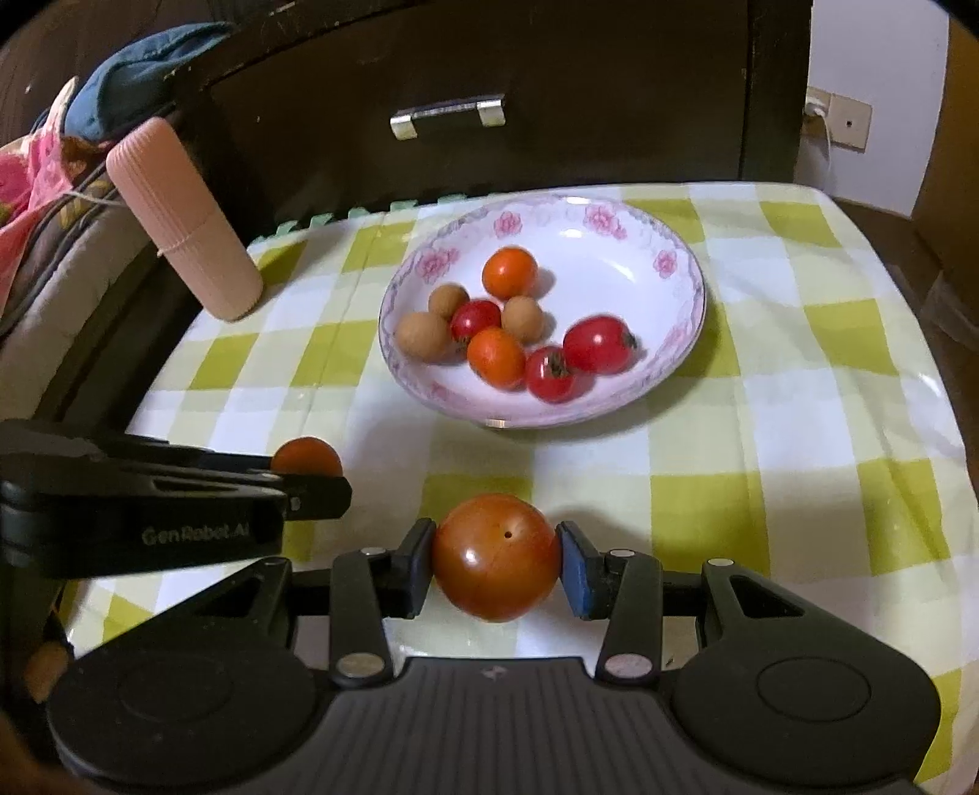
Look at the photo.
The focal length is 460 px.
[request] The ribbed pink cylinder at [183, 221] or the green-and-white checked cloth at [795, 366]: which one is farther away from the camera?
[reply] The ribbed pink cylinder.
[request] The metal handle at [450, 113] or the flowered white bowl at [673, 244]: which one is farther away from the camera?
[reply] The metal handle.
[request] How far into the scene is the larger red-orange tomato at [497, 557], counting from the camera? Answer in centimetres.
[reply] Approx. 11.8 cm.
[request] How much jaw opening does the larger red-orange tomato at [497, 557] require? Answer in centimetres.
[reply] Approx. 3.6 cm.
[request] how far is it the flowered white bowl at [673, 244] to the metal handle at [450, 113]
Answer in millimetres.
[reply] Approx. 192 mm.
